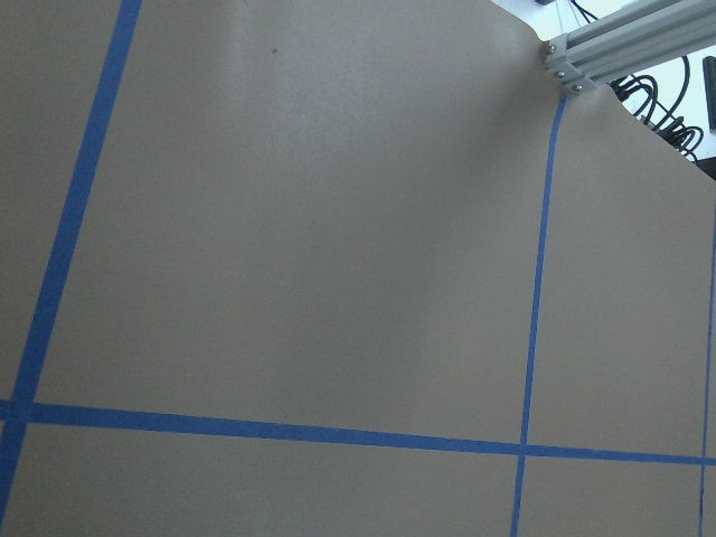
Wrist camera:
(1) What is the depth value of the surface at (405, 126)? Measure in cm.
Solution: Looks like 41.4cm.
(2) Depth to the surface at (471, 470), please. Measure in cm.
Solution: That's 44.0cm.
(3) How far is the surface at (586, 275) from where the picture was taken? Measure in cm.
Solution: About 55.3cm.
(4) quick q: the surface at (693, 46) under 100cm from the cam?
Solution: yes
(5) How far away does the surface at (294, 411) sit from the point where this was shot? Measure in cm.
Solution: About 34.7cm.
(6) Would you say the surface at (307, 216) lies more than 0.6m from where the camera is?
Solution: no
